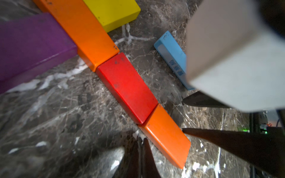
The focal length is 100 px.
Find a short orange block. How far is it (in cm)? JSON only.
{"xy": [165, 135], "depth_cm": 10.0}
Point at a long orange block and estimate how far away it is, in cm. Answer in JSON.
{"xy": [80, 29], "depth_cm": 8.1}
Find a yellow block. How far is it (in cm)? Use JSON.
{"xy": [111, 11], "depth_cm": 10.0}
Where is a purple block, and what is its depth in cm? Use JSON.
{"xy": [31, 46], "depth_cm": 6.3}
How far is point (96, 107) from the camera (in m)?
0.087
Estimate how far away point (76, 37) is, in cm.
7.8
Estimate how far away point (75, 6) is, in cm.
8.3
